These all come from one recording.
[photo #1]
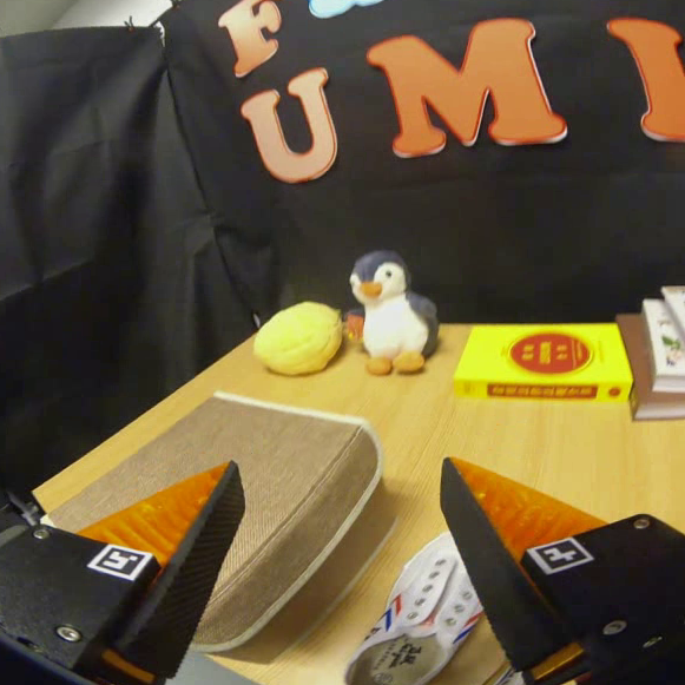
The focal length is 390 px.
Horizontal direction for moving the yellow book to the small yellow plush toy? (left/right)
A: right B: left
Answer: B
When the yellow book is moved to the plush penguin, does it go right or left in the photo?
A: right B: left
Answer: B
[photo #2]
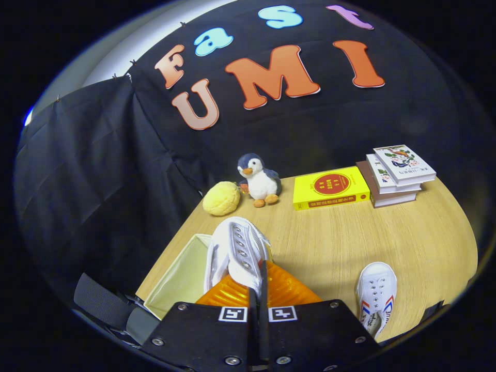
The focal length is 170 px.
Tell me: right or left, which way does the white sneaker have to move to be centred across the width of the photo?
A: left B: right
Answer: A
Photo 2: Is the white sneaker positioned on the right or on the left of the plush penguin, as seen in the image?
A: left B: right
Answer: B
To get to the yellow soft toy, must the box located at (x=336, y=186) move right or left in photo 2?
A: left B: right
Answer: A
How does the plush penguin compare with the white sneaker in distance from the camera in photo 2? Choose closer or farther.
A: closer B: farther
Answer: B
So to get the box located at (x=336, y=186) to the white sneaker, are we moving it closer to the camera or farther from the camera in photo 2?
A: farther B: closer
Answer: B
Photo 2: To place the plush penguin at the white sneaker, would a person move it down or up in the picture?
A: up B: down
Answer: B
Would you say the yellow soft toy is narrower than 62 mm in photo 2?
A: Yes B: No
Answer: B
